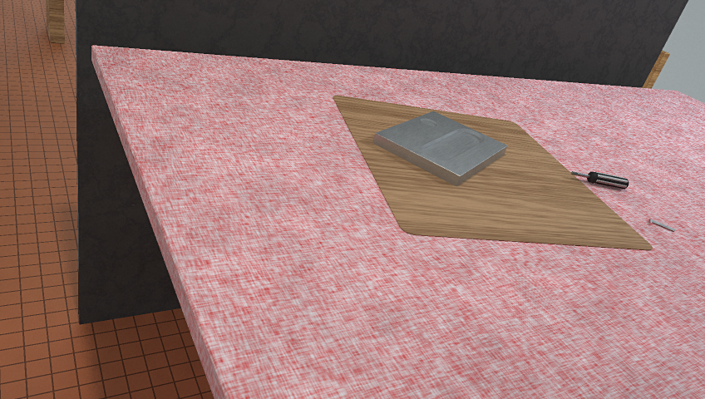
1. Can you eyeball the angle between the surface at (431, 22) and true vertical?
0°
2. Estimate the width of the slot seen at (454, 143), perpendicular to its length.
0.051 meters
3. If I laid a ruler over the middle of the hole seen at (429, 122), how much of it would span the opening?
0.032 meters
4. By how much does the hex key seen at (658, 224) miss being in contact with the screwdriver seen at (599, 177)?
0.091 meters
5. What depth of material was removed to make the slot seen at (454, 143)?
0.007 meters
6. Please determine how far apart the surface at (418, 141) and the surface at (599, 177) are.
0.328 meters
